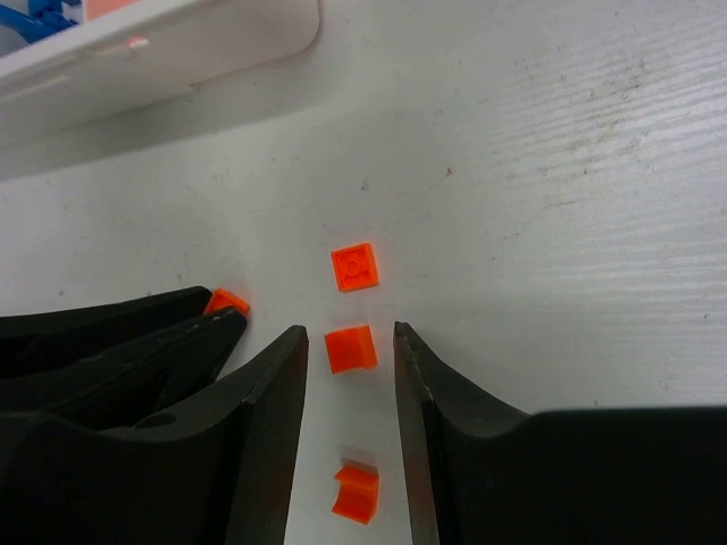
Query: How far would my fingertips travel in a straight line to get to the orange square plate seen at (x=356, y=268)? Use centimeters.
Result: 3.3
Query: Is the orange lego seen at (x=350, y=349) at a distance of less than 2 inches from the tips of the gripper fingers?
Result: yep
